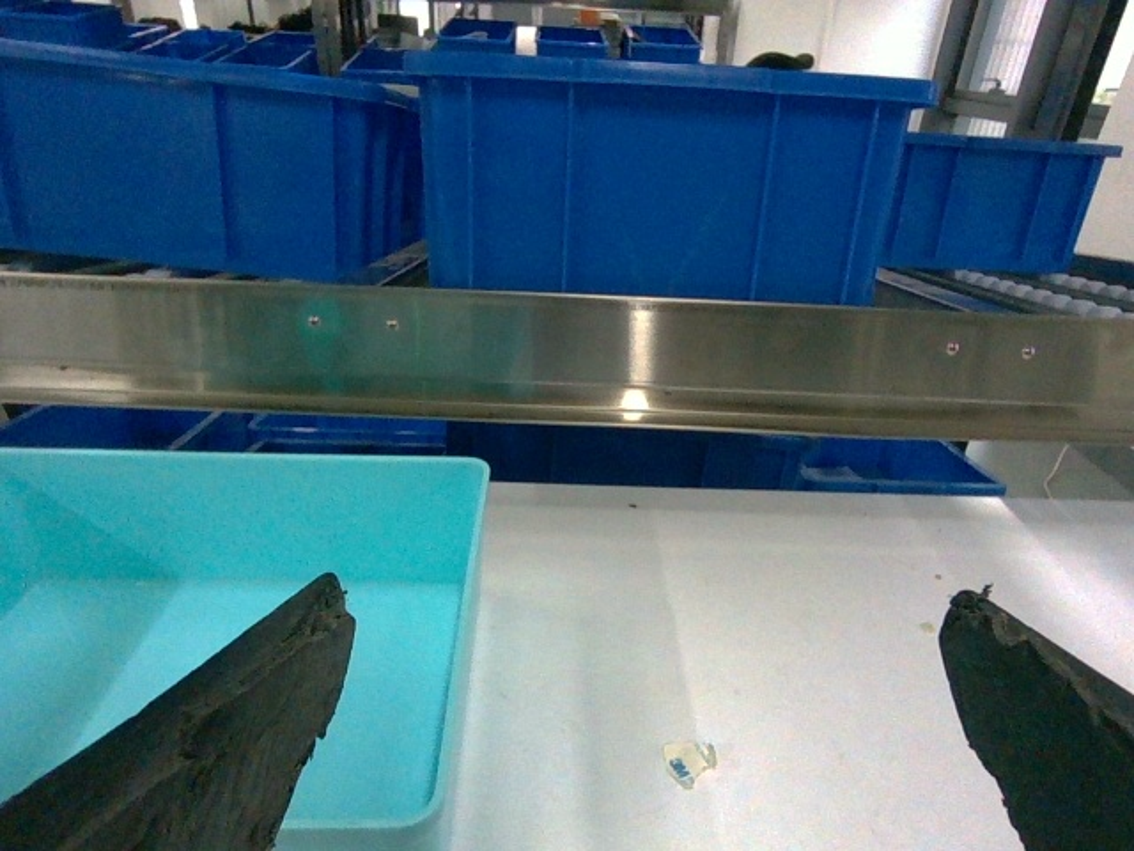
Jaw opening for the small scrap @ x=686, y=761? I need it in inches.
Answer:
1 in
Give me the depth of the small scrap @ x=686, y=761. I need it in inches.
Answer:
15 in
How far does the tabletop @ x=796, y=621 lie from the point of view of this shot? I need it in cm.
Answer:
48 cm
